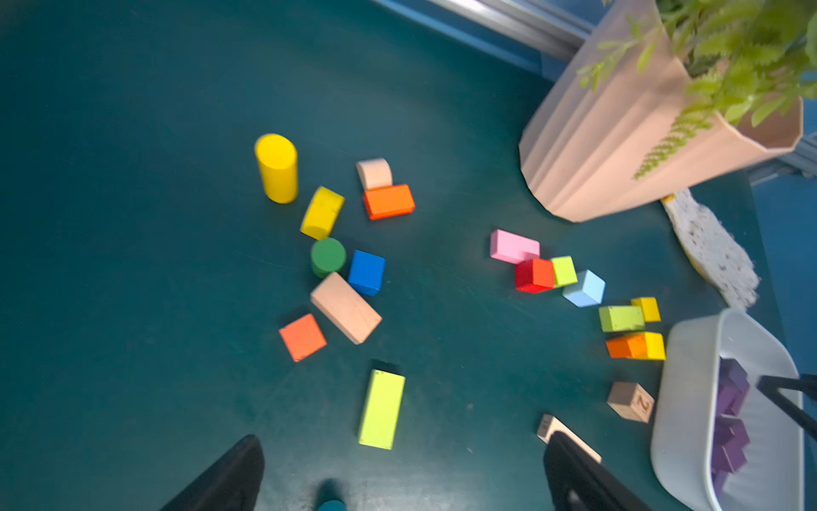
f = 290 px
How far does the lime oblong block sit to either side of the jaws, in millimeters? A rough figure will do. Number only. Use signs: + is right. -19
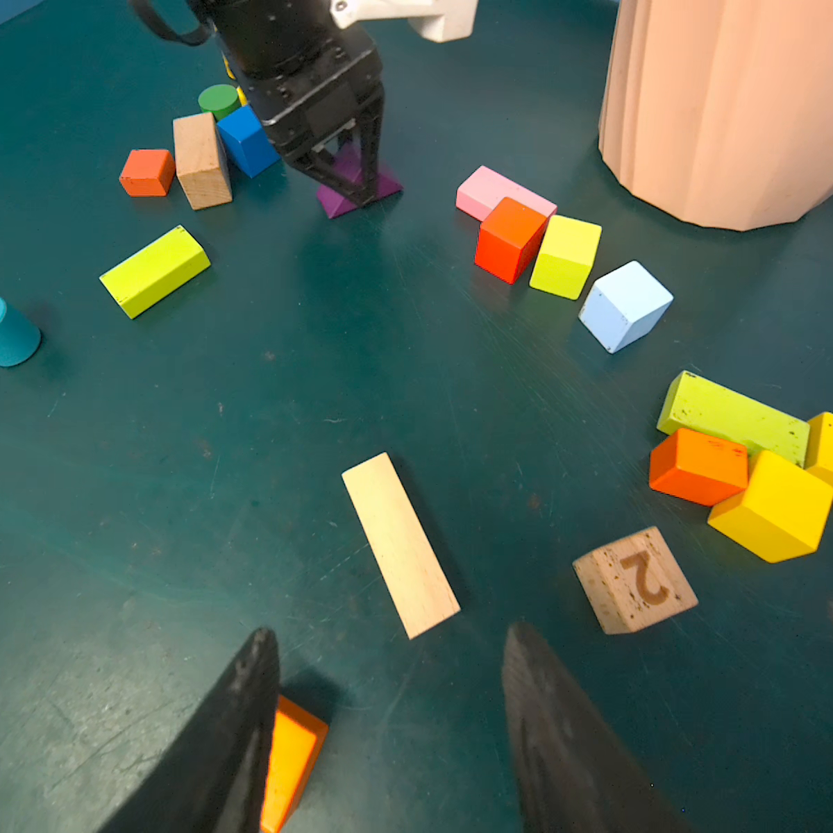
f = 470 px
How far does the wooden plank sit to either side of the jaws, in millimeters? A rough figure will do. Number only. Count right as positive. +7
